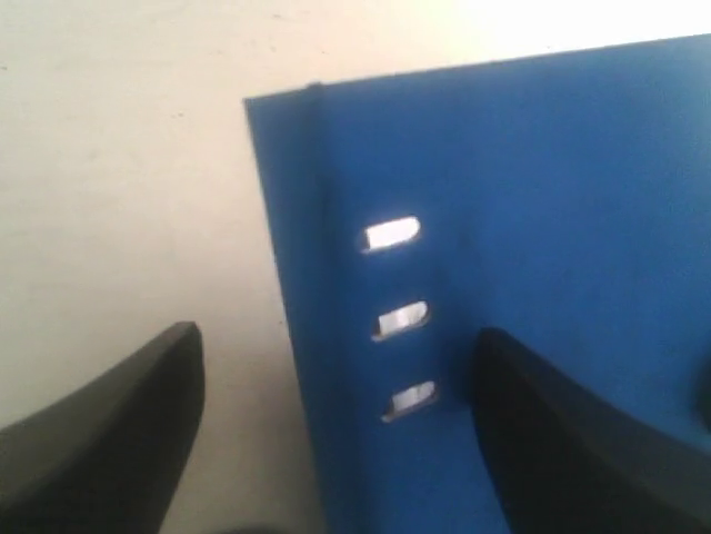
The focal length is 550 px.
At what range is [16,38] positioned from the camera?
139mm

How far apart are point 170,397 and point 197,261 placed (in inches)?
2.42

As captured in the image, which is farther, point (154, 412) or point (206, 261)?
point (206, 261)

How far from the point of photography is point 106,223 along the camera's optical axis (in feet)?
0.477

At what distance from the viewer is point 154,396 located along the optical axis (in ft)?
0.295

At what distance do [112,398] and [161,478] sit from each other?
2.3cm

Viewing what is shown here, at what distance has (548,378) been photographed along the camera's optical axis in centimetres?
9.6

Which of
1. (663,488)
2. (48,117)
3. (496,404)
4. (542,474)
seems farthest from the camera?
(48,117)

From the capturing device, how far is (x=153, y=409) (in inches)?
3.56

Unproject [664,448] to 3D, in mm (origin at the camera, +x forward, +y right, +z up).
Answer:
(74, 42, -28)

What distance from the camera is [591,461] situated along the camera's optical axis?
0.073 metres

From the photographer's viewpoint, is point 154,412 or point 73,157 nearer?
point 154,412

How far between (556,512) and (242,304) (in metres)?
0.101

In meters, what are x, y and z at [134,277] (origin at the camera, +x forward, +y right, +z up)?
(0.147, -0.059, -0.009)

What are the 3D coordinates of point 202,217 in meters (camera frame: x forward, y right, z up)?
(0.155, -0.042, 0.007)

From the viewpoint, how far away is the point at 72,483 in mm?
63

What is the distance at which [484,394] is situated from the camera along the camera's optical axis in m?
0.116

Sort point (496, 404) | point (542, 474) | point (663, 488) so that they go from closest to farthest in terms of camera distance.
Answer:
point (663, 488) < point (542, 474) < point (496, 404)

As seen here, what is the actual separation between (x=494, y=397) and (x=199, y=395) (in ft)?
0.199

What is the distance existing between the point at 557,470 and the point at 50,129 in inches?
5.45

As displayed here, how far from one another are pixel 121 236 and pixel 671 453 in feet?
0.429

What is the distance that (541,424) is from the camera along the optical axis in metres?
0.090

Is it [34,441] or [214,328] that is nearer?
[34,441]
